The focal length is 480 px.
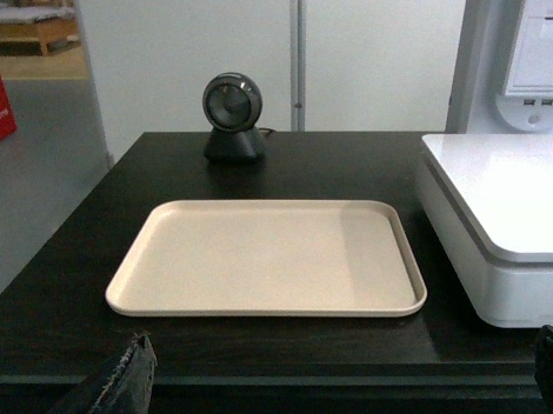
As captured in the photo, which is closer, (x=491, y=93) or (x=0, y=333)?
(x=0, y=333)

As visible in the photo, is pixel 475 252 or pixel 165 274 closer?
pixel 475 252

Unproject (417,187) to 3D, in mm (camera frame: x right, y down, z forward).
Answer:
(180, -25, 605)

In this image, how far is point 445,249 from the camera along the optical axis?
1.566 feet

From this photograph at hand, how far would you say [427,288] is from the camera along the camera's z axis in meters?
0.45

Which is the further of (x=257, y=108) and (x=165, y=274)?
(x=257, y=108)

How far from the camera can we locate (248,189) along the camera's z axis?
671mm

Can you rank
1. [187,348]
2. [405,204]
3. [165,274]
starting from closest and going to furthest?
[187,348] < [165,274] < [405,204]

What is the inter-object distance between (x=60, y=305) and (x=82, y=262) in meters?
0.07

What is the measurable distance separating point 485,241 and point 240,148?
45.2 cm

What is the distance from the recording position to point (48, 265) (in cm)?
51.3

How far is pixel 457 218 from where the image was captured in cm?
44.1

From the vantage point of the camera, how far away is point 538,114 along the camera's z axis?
0.64m

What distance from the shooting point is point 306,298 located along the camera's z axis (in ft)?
1.46

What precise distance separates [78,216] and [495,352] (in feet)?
1.67

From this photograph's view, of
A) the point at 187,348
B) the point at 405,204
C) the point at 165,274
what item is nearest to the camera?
the point at 187,348

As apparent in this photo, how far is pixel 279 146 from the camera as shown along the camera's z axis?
2.697 feet

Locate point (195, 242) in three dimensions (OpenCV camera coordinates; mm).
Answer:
(-92, 42, 546)

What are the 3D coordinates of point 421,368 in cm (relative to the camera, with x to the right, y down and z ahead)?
(11.7, 13.1, 36.9)

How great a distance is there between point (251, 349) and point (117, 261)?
20.8 cm

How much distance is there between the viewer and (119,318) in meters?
0.43

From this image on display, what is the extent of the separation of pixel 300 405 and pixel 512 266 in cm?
20.7

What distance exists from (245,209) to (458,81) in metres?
0.37
